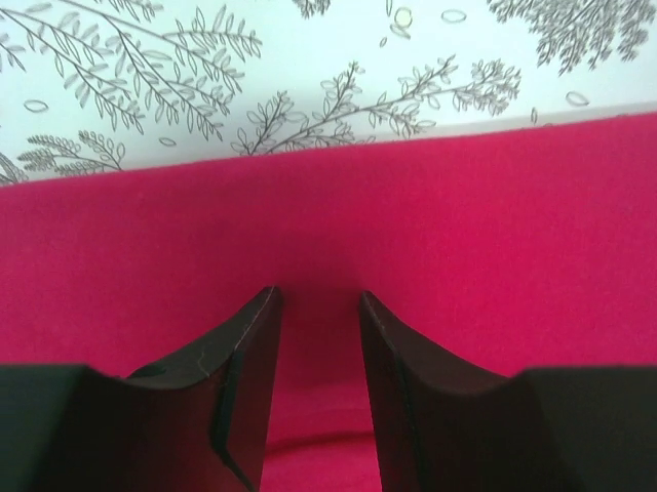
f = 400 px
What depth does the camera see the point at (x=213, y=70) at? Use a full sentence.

The z-distance from the camera to the point at (x=213, y=70) is 13.7 centimetres.

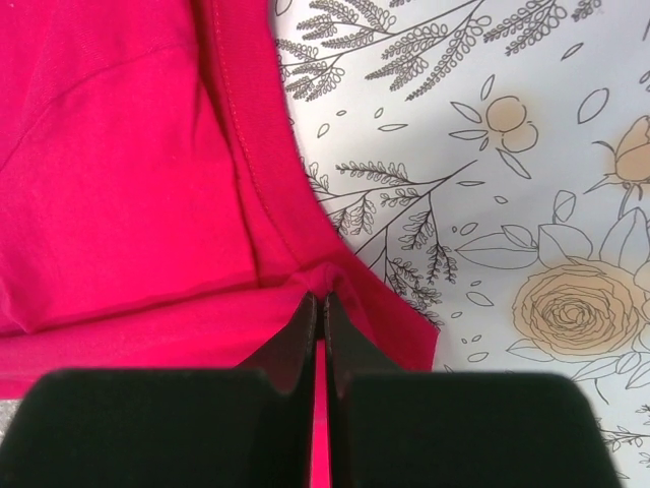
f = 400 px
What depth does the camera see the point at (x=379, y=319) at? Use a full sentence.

The z-distance from the camera to the point at (x=379, y=319) is 16.0 centimetres.

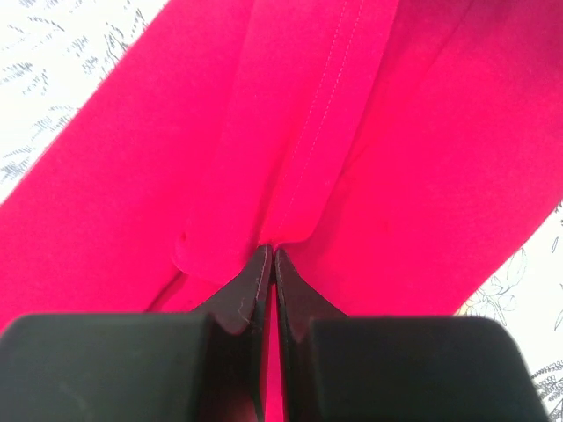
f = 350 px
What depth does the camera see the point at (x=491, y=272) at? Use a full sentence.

The z-distance from the camera to the point at (x=491, y=272) is 17.1 centimetres.

